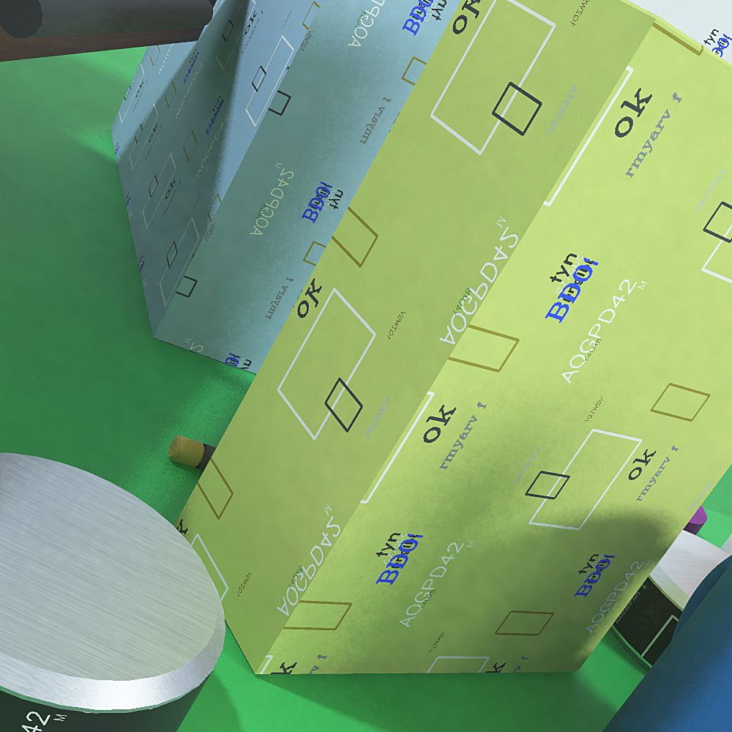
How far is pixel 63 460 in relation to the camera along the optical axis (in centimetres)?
35.6

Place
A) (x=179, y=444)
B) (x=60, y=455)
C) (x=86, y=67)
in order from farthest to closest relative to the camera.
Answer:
(x=86, y=67) > (x=179, y=444) > (x=60, y=455)

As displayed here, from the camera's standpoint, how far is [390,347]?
0.958 feet

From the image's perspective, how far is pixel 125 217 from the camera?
584 millimetres

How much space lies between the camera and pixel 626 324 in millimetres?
303

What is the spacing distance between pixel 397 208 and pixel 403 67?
0.159 meters

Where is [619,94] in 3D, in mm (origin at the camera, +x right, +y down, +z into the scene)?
(57, -62, 253)

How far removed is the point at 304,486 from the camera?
1.013ft

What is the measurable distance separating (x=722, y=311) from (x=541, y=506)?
3.03 inches

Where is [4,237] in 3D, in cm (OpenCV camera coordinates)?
(-15.6, -5.6, 48.3)

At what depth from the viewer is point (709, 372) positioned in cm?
33.6

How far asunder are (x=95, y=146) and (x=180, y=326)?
0.239 m

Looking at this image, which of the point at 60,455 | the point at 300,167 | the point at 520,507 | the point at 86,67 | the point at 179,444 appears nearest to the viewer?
the point at 520,507

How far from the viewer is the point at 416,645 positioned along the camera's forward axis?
0.342 meters

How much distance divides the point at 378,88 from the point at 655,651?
9.60 inches

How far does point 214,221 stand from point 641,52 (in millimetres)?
237

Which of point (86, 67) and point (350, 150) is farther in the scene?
point (86, 67)

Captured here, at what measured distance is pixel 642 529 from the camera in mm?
369

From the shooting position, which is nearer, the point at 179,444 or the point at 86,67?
the point at 179,444

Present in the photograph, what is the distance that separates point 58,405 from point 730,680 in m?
0.231

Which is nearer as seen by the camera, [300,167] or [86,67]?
[300,167]

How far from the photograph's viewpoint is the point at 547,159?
26.2 centimetres

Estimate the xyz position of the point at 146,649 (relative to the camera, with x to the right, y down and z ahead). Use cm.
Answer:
(-4.7, 6.1, 24.2)
